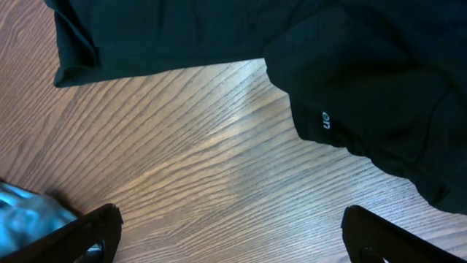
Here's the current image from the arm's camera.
Along the direction of approach, how far does the black garment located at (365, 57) lie ahead of the tips?
Answer:
about 67 millimetres
how far left right up down to get on the black garment
Answer:
76 millimetres to the right, 53 millimetres up
